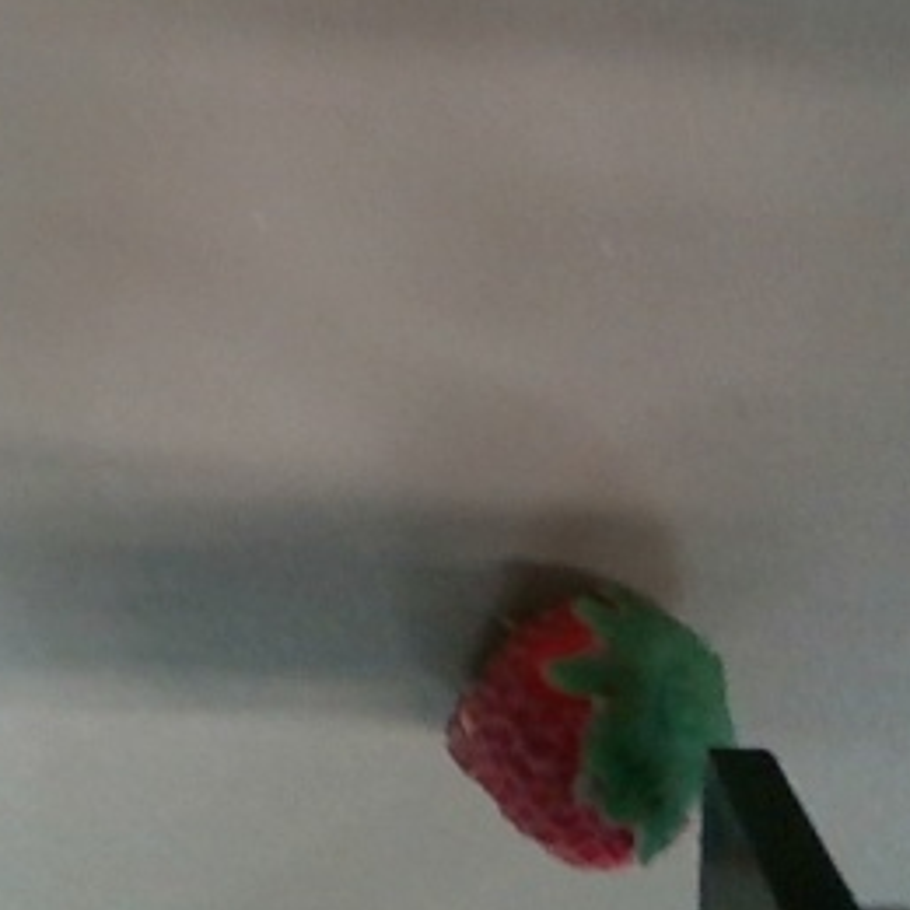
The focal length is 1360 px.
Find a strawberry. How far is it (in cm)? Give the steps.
Pixel: (586, 726)
Edges: (522, 827), (677, 619)
Span in pixels = √((677 − 522)² + (827 − 619)²) = 259 px
Physical span ≈ 3.1 cm
Depth = focal length × physical span ÷ span in pixels = 1360 × 3.1 ÷ 259 = 16.3 cm
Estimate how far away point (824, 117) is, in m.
0.145
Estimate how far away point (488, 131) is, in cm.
14.6
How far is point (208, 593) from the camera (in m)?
0.179
